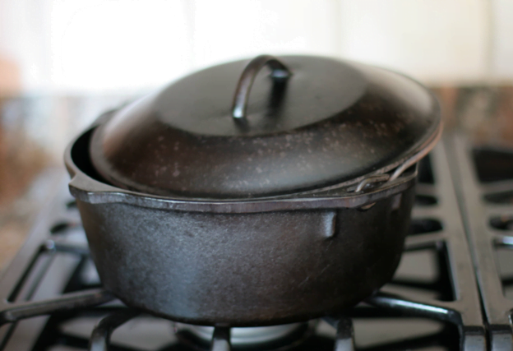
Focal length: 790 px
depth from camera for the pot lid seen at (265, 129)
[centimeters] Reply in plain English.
Measured from the camera, the pot lid seen at (265, 129) is 59.6cm away.
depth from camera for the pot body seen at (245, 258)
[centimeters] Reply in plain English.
Measured from the camera, the pot body seen at (245, 258) is 57.1cm away.
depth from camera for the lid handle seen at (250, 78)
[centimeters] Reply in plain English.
Measured from the camera, the lid handle seen at (250, 78) is 60.6cm away.
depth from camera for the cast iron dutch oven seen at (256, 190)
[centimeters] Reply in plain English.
Measured from the camera, the cast iron dutch oven seen at (256, 190) is 57.2cm away.
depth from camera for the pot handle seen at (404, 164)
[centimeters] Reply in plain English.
Measured from the camera, the pot handle seen at (404, 164) is 58.8cm away.
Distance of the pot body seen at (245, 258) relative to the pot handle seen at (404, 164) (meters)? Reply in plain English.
The Euclidean distance from the pot handle seen at (404, 164) to the pot body seen at (245, 258) measures 0.137m.
